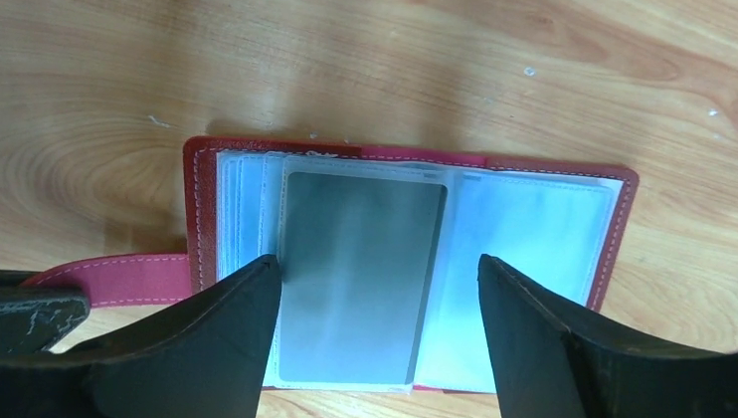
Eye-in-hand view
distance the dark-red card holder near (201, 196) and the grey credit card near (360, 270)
6.0 cm

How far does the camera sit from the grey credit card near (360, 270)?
15.3 cm

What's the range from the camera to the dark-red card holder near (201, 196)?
14.5 cm

